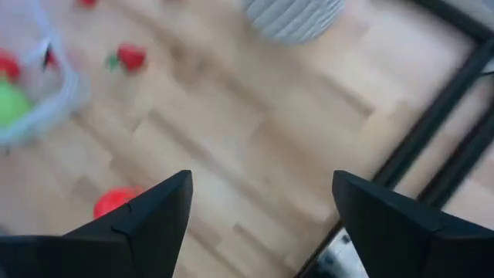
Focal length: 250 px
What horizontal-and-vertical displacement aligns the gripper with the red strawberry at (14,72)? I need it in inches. Left 13.5 in, then up 0.7 in
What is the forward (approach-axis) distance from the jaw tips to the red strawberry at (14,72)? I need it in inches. 10.7 in
